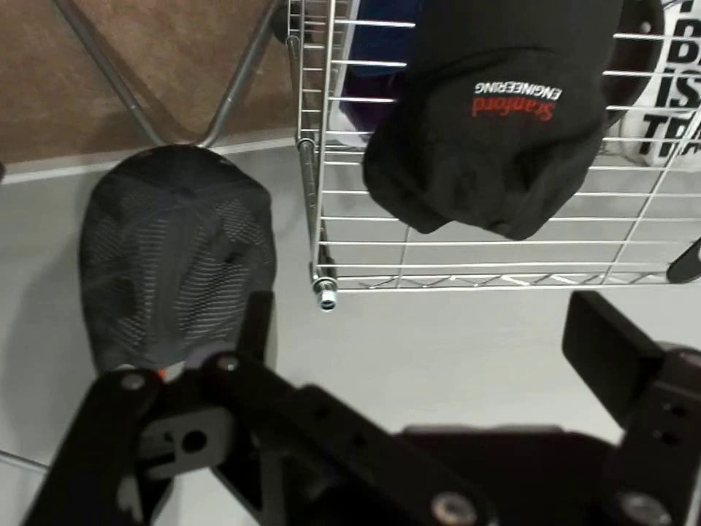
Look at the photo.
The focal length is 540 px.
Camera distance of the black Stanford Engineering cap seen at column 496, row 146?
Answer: roughly 42.7 centimetres
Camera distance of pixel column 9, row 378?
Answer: roughly 90.3 centimetres
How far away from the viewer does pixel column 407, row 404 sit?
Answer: roughly 82.9 centimetres
